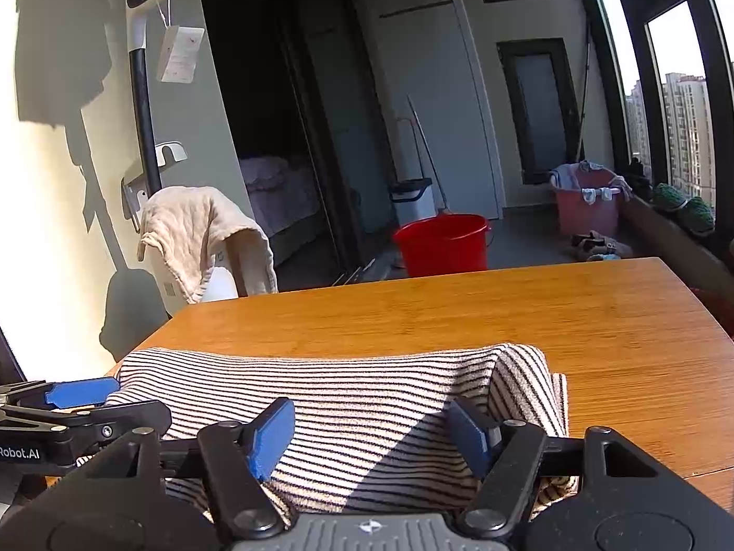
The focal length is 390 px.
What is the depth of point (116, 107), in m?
0.607
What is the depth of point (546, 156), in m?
2.194
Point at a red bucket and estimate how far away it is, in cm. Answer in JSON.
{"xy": [449, 242], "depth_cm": 121.3}
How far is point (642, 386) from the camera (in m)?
0.187
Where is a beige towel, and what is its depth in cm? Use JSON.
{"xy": [190, 224], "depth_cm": 52.1}
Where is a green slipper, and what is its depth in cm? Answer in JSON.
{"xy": [666, 198], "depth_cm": 126.7}
